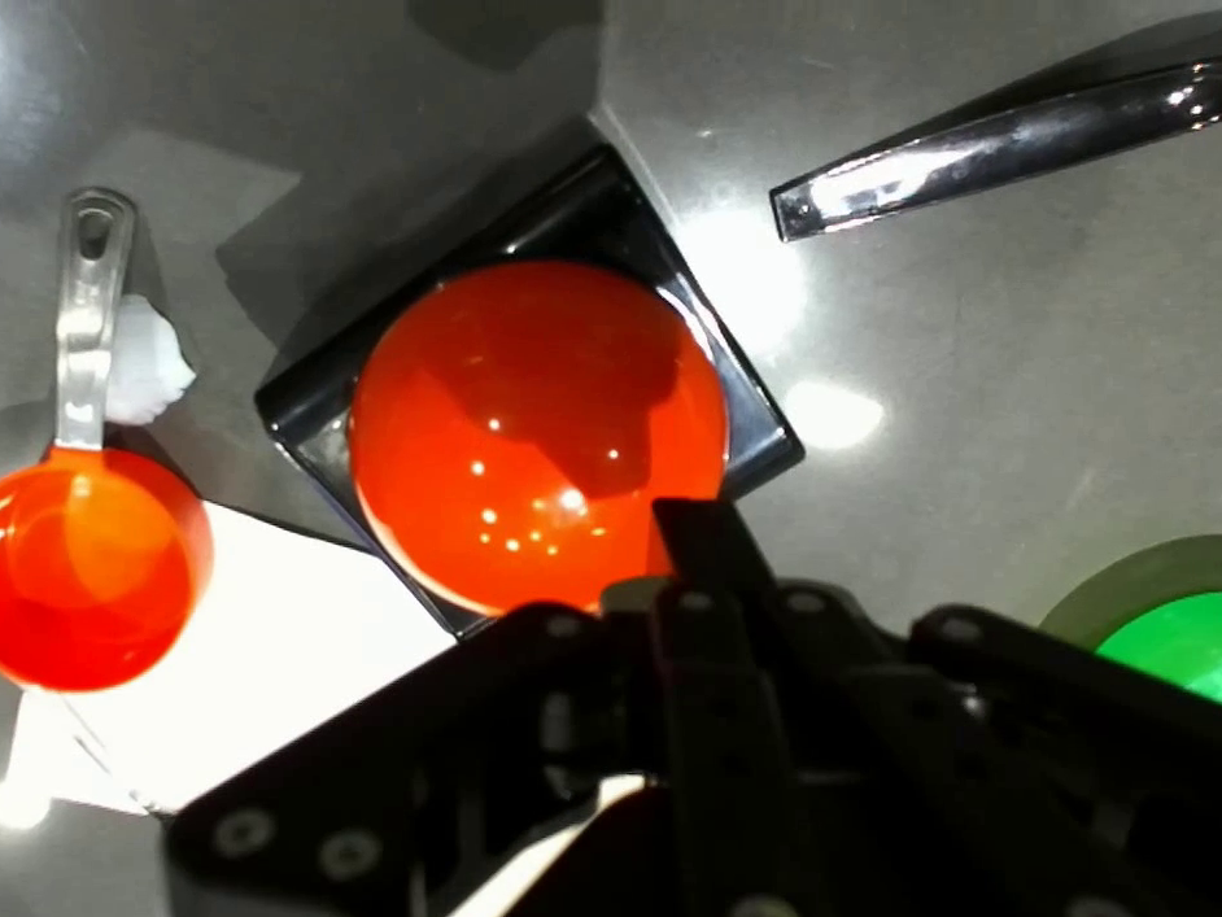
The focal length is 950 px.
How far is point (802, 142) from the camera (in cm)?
28.0
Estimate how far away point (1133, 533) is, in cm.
34.0
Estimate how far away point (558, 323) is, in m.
0.201
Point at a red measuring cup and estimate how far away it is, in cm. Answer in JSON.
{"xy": [82, 577], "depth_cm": 32.7}
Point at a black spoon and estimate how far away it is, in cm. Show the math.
Location: (1048, 139)
Opposite edges: (1061, 95), (1082, 160)
Span in the image = √((1082 − 1061)² + (160 − 95)²) = 68 px
True span ≈ 1.9 cm
Distance from the camera = focal length × true span ÷ span in the image = 950 × 1.9 ÷ 68 = 26.5 cm
